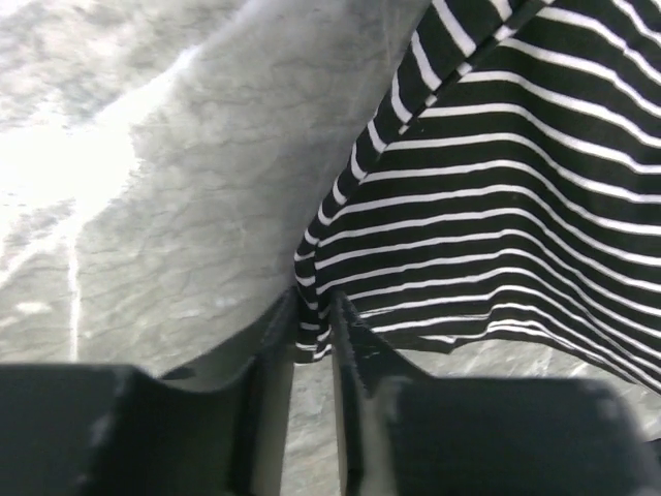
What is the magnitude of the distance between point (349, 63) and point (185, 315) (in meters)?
0.10

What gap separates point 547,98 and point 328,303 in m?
0.10

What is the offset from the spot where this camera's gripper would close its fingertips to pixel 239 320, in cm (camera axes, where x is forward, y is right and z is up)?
(0.2, -2.8, -0.9)

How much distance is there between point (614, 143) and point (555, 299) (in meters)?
0.07

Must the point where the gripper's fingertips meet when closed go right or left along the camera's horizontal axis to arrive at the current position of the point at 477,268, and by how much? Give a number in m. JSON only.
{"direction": "right", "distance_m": 0.064}

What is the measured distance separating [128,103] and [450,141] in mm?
93

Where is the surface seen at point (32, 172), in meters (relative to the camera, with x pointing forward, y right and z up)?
(0.107, -0.079, 0.021)

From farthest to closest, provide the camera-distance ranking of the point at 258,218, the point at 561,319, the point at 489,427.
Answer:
1. the point at 561,319
2. the point at 258,218
3. the point at 489,427

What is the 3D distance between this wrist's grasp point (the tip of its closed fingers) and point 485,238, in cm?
6.8

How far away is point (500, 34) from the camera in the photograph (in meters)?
0.09

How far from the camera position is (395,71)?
0.12 metres

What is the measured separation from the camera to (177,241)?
0.13 meters

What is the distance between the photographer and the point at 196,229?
0.13 m

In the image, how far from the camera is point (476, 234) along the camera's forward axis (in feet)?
0.49

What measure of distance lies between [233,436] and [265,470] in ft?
0.12

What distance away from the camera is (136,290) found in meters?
0.13

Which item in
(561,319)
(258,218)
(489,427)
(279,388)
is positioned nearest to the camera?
(489,427)

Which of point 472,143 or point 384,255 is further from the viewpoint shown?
point 384,255

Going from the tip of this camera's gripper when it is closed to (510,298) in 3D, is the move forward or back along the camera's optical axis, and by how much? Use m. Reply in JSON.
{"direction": "forward", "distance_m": 0.019}

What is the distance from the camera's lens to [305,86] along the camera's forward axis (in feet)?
0.37

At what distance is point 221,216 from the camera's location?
0.419 feet

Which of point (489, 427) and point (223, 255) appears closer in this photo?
point (489, 427)

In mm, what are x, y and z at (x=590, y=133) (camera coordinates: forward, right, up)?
(117, 77, 34)

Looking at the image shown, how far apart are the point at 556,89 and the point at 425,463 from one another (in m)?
0.12

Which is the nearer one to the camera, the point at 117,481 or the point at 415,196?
the point at 117,481

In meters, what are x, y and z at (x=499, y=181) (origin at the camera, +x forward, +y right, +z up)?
(0.137, 0.058, 0.024)

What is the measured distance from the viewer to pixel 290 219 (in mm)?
135
